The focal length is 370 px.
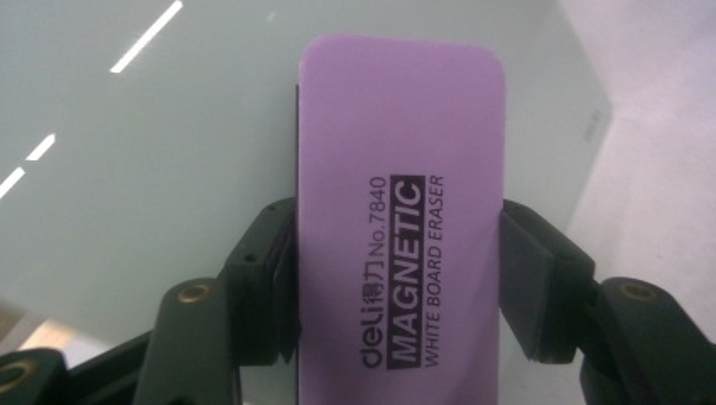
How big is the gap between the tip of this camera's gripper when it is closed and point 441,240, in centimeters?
2.9

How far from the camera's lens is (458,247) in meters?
0.09

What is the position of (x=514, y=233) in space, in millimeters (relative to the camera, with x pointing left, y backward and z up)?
(-35, -82, -7)

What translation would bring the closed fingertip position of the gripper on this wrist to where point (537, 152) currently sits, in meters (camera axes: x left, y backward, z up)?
(-0.076, -0.060, 0.031)

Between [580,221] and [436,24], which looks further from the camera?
[580,221]

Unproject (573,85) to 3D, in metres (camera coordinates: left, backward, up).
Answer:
(-0.112, -0.190, 0.061)

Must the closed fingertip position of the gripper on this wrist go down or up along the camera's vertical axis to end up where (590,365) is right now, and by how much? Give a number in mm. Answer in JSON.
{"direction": "down", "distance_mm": 22}

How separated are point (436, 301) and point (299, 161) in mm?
45

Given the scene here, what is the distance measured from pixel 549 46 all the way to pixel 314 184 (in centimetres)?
15.6

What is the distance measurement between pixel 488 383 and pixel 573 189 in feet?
0.48

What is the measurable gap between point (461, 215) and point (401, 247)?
16 millimetres

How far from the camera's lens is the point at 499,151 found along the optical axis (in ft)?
0.28

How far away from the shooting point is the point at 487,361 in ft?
0.28

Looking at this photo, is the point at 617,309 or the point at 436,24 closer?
the point at 617,309

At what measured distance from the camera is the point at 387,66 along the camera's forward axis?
0.08 metres

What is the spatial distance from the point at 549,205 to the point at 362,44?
14.1 centimetres

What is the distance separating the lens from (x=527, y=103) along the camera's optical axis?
0.548 ft

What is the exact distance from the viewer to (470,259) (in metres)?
0.09

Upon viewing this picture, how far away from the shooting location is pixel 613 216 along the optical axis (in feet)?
0.61

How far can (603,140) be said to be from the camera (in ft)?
0.69

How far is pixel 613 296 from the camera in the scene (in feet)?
0.21

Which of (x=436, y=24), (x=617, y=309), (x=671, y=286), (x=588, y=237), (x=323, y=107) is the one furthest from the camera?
(x=588, y=237)

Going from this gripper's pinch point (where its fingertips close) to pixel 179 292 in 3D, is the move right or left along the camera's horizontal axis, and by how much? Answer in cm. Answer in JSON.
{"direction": "left", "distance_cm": 4.2}

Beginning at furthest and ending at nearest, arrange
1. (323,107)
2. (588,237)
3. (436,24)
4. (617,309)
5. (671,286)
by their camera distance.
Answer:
(588,237) → (671,286) → (436,24) → (323,107) → (617,309)

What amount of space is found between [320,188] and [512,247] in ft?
0.15

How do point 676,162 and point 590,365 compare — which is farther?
point 676,162

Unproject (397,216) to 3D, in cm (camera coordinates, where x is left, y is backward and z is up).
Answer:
(-0.9, -8.5, -0.3)
